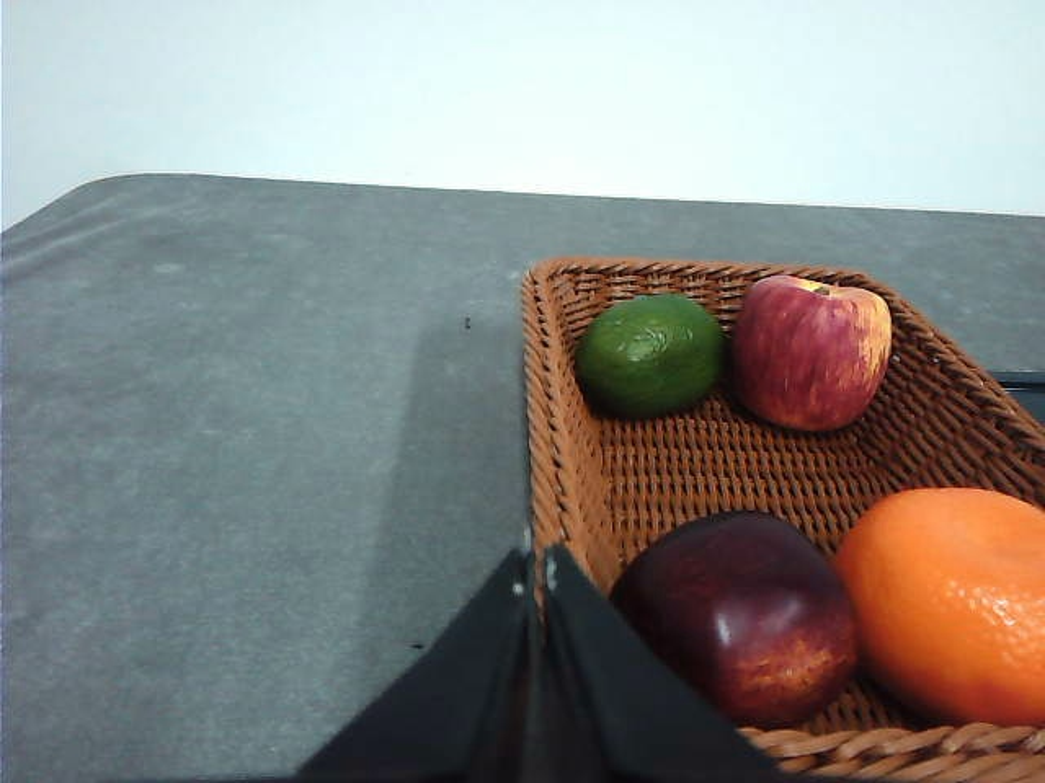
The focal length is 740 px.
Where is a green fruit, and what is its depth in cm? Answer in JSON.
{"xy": [647, 359], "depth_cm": 33.5}
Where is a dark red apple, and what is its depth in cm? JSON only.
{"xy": [735, 599], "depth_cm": 19.4}
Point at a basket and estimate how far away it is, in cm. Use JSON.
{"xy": [614, 482], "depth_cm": 32.3}
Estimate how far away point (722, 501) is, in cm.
31.8
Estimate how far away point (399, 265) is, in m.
0.549
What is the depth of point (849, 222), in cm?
70.1
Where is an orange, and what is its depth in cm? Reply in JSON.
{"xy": [941, 566], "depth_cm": 21.1}
